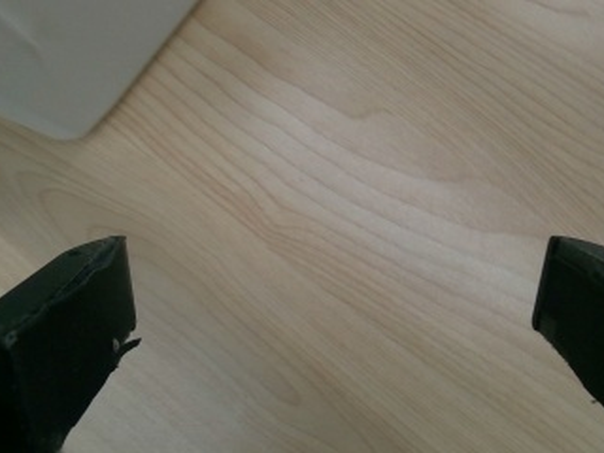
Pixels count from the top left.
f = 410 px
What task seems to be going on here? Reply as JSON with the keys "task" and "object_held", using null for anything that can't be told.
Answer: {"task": null, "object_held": null}
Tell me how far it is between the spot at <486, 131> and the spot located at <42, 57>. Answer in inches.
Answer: That's roughly 7.2 inches.
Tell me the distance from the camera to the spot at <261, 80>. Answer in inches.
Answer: That's 7.6 inches.
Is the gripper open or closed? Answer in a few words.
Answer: Open, with fingers wide apart.
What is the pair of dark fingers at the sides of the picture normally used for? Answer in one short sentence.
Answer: They are used to grip and hold objects.
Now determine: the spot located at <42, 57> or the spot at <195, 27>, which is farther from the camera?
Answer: The spot at <195, 27>, by depth.
